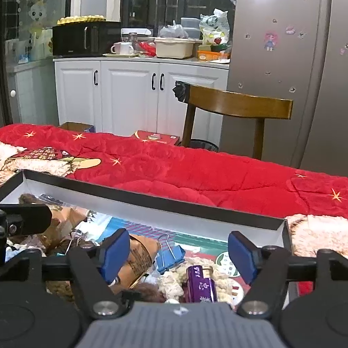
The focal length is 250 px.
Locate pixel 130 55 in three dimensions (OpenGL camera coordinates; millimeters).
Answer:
(-305, 808, -1602)

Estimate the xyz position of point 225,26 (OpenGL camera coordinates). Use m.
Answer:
(0.351, 1.022, -1.540)

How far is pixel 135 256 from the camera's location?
0.627 feet

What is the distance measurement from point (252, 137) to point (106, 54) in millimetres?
1208

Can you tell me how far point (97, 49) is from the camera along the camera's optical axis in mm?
1628

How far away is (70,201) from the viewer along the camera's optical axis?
0.288 meters

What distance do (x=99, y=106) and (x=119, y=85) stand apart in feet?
0.825

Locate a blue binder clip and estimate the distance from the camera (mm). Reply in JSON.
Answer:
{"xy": [170, 258], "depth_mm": 209}

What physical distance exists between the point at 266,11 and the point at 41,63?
1761mm

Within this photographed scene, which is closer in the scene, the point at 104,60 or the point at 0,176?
the point at 0,176

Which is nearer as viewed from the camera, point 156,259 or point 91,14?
point 156,259

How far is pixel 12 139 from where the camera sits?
0.466m

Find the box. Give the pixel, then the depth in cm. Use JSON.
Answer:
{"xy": [150, 204], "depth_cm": 26.6}

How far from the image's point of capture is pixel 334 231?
10.60 inches

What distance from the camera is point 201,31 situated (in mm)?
1613

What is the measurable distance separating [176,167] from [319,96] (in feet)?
3.345

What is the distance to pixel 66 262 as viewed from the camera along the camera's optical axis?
0.272ft

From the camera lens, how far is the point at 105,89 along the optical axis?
1732mm

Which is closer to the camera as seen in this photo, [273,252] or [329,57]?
[273,252]
